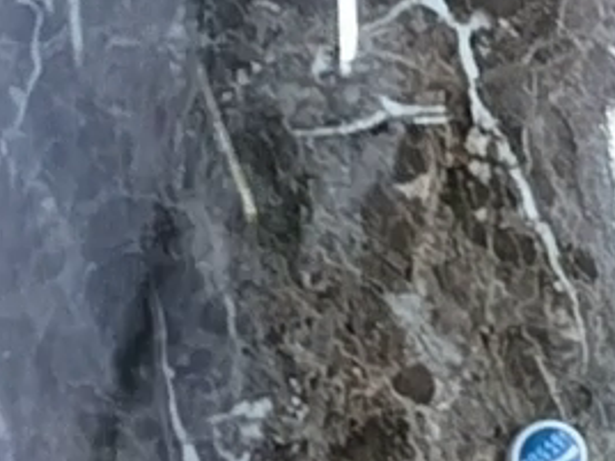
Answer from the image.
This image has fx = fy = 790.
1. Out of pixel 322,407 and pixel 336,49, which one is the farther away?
It would be pixel 336,49.
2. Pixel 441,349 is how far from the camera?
Depth: 31.2 centimeters.
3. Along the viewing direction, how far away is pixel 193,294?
Depth: 33.6 centimeters.
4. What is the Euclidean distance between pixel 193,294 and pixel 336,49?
Close to 13.3 centimeters.
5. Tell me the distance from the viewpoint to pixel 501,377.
30.4 centimeters or so.
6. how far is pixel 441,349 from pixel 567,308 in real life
Close to 5.4 centimeters.
